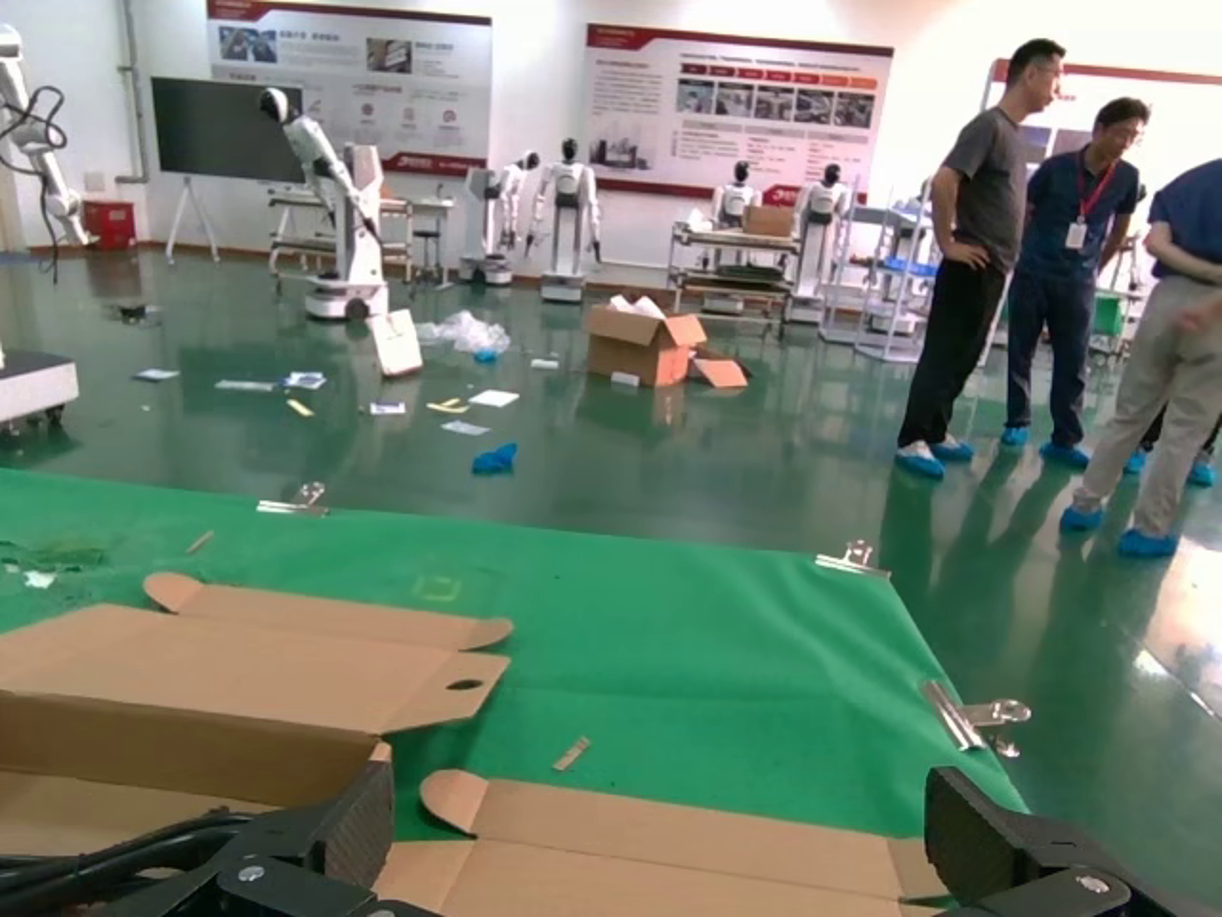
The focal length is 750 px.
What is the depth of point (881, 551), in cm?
260.1
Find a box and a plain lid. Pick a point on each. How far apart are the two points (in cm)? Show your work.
Box: at (646, 348), depth ≈ 429.3 cm
Plain lid: at (180, 593), depth ≈ 61.6 cm
Offset in the image plane ≈ 93.6 cm
Depth offset = 429.3 − 61.6 = 367.7 cm
Total distance = √(offset in the image plane² + depth offset²) = √(93.6² + 367.7²) = 379.4 cm
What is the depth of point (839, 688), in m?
0.58
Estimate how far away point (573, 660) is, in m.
0.59
